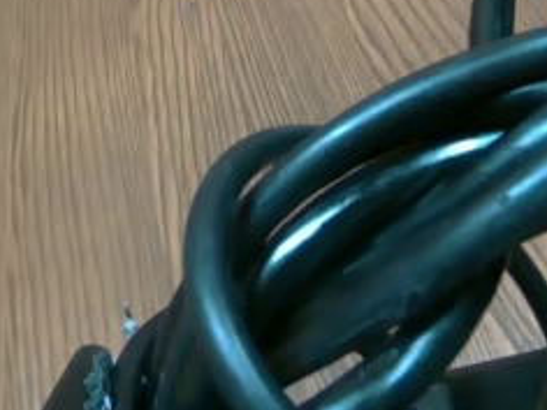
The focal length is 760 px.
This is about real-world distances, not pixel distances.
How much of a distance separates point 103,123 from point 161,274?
0.512ft

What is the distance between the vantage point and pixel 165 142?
0.534 metres

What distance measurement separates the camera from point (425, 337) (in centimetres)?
7.7

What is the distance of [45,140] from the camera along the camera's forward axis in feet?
1.915

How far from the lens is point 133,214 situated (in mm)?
507

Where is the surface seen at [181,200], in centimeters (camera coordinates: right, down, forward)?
(-6.2, -0.4, 49.9)

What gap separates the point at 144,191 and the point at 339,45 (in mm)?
169

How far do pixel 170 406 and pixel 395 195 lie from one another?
3.1 centimetres

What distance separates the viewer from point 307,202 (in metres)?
0.081

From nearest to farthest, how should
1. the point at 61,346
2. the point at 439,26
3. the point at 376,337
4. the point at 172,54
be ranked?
the point at 376,337, the point at 61,346, the point at 439,26, the point at 172,54

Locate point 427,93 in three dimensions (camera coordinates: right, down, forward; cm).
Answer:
(1.6, -1.2, 8.0)

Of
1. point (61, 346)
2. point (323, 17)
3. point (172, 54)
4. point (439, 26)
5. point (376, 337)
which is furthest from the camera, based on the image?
point (172, 54)

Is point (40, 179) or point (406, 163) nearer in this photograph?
point (406, 163)

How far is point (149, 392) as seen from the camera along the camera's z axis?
83 millimetres

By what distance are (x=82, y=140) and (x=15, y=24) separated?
20.5 cm

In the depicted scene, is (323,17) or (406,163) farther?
(323,17)

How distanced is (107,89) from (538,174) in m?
0.548

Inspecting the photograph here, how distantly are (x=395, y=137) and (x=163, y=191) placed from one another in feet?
1.438

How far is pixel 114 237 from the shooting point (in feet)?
1.645

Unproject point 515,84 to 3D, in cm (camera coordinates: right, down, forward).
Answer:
(2.4, -1.2, 7.9)

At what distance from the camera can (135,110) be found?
0.566m

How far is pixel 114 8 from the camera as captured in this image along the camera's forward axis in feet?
2.130
